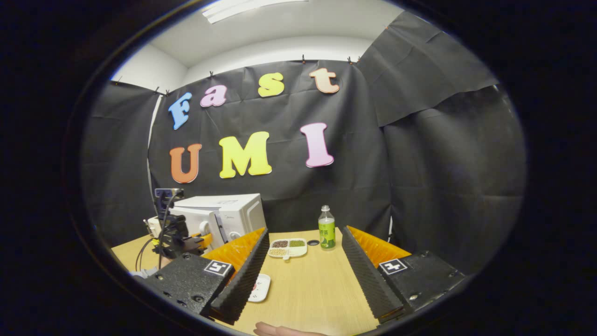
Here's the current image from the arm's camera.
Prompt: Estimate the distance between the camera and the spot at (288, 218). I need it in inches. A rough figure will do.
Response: 34

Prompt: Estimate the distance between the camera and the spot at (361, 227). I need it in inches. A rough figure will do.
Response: 33

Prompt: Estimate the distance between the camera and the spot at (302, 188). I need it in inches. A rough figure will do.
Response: 34

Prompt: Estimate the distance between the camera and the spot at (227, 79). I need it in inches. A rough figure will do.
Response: 36

